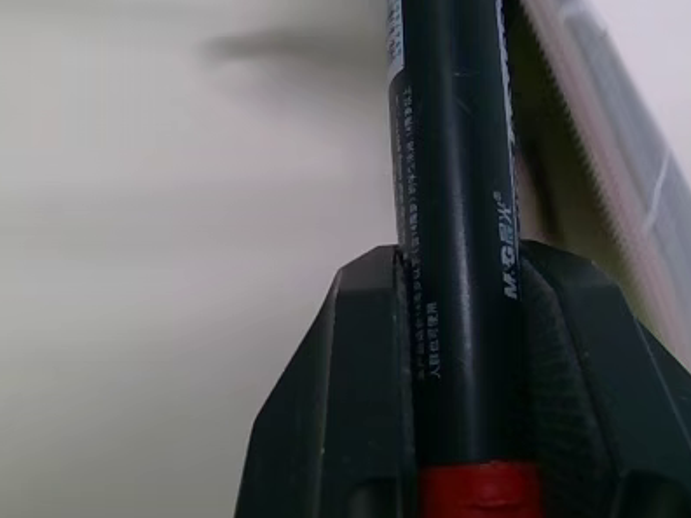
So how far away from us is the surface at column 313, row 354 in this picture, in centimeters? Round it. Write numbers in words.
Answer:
Seven centimetres.
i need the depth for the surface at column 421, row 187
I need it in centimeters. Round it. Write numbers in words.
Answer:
Nine centimetres.
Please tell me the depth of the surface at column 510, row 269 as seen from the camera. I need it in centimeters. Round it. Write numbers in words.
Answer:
Nine centimetres.
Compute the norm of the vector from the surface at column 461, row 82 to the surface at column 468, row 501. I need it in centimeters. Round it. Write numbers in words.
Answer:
Five centimetres.
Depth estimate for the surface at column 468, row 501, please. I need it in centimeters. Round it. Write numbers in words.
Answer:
Eight centimetres.
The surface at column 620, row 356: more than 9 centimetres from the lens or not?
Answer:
Nope.
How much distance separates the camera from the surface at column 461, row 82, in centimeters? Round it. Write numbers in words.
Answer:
Nine centimetres.
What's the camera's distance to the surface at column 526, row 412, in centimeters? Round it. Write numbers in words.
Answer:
Eight centimetres.
